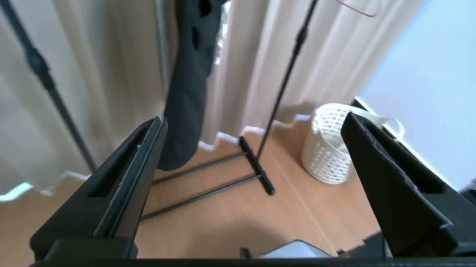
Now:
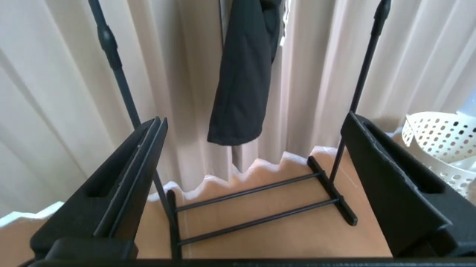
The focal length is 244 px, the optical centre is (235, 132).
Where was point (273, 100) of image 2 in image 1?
[208, 93]
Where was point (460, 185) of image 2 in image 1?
[345, 164]
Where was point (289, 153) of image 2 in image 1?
[223, 134]
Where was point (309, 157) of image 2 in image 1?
[239, 137]
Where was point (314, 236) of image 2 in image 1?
[241, 207]
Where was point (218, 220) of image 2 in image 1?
[158, 200]
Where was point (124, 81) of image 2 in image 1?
[60, 98]
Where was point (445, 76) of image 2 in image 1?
[350, 71]
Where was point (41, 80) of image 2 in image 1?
out of view
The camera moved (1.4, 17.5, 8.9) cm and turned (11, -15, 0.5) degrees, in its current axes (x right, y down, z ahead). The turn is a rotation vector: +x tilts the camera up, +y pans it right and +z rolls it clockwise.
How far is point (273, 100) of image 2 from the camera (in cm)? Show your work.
In image 1: (208, 93)
Lens distortion: small
Corrected for the turn = (208, 93) rotated by (-11, 15, -0.5) degrees = (272, 140)
Parallax in y = 140 − 100 = 40 px
Pixels from centre = 140 − 132 = 8 px
Depth = (focal length × move down − pixels from centre × move ahead) / parallax = (244 × 17.5 − 8 × 8.9) / 40 = (4270 − 71.2) / 40 = 4198.8 / 40 = 105.0 cm
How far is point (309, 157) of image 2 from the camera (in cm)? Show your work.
In image 1: (239, 137)
Lens distortion: small
Corrected for the turn = (239, 137) rotated by (-11, 15, -0.5) degrees = (306, 186)
Parallax in y = 186 − 157 = 29 px
Pixels from centre = 186 − 132 = 54 px
Depth = (focal length × move down − pixels from centre × move ahead) / parallax = (244 × 17.5 − 54 × 8.9) / 29 = (4270 − 480.6) / 29 = 3789.4 / 29 = 130.7 cm
